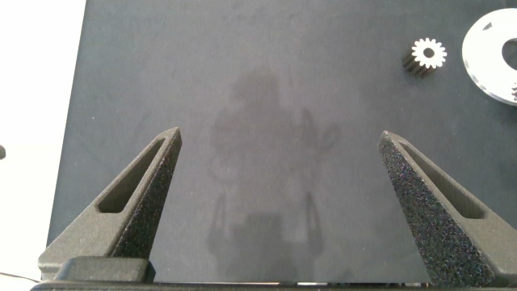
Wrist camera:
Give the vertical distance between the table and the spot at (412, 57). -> 2.1 cm
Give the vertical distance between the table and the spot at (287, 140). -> 0.0 cm
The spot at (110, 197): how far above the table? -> 23.8 cm
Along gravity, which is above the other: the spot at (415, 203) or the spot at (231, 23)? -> the spot at (415, 203)
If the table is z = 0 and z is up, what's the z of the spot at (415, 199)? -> 22.3 cm
